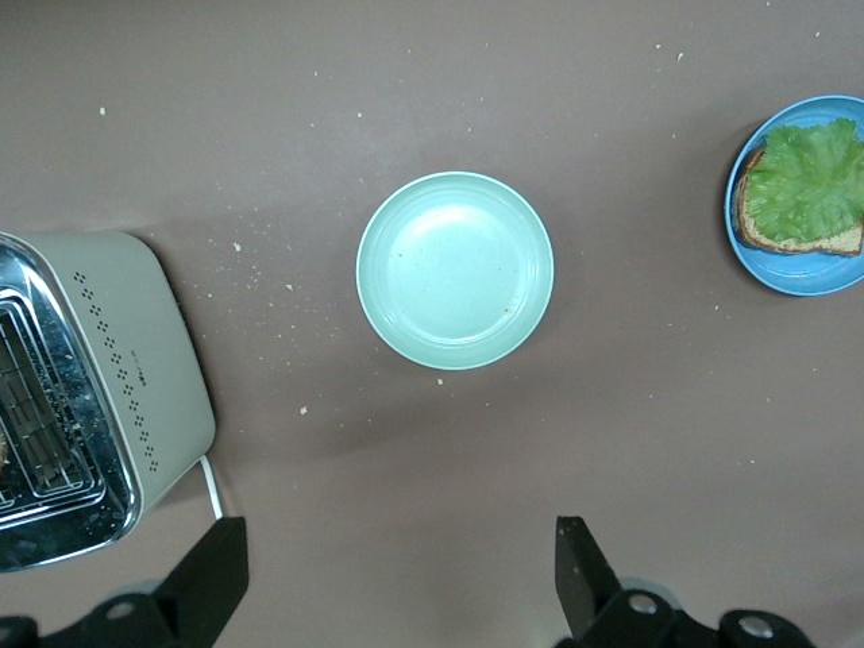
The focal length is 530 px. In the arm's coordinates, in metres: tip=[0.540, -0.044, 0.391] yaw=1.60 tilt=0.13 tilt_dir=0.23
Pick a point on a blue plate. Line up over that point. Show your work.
Blue plate: at (454, 257)
Going straight down, the gripper lands at: (416, 310)
Error right in the image ~ 0.040 m
Error up in the image ~ 0.055 m
Image right, in the arm's axes = (cos(yaw), sin(yaw)) = (cos(1.60), sin(1.60)) = (-0.029, 1.000)
Image up, in the arm's axes = (-sin(yaw), cos(yaw)) = (-1.000, -0.029)
Move = error right * image right + error up * image up = 0.040 * (-0.029, 1.000) + 0.055 * (-1.000, -0.029) = (-0.056, 0.038) m
New position = tip + move = (0.540, -0.044) + (-0.056, 0.038) = (0.484, -0.006) m
Length of the move = sqrt((-0.056)**2 + 0.038**2) = 0.068 m
Lined up before the move (within 0.02 m)? 0.068 >= 0.02, so no
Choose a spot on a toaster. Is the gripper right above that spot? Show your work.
Toaster: at (105, 412)
Going straight down, the gripper lands at: (416, 310)
Error right in the image ~ -0.226 m
Error up in the image ~ -0.037 m
Image right, in the arm's axes = (cos(yaw), sin(yaw)) = (cos(1.60), sin(1.60)) = (-0.029, 1.000)
Image up, in the arm's axes = (-sin(yaw), cos(yaw)) = (-1.000, -0.029)
Move = error right * image right + error up * image up = -0.226 * (-0.029, 1.000) + (-0.037) * (-1.000, -0.029) = (0.044, -0.225) m
New position = tip + move = (0.540, -0.044) + (0.044, -0.225) = (0.584, -0.269) m
Length of the move = sqrt(0.044**2 + (-0.225)**2) = 0.229 m
Lined up (within 0.02 m)? 0.229 >= 0.02, so no
